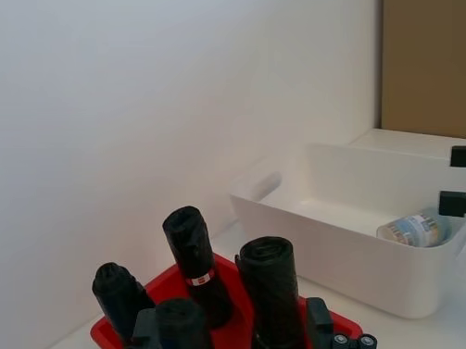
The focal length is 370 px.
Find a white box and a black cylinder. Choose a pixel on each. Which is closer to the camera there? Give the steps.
White box: at (321, 196), depth ≈ 63.9 cm
Black cylinder: at (184, 228), depth ≈ 38.1 cm
Depths: 38.1 < 63.9
Closer to the camera: black cylinder
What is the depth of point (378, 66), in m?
0.87
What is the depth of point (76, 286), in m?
0.50
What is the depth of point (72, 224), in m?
0.47
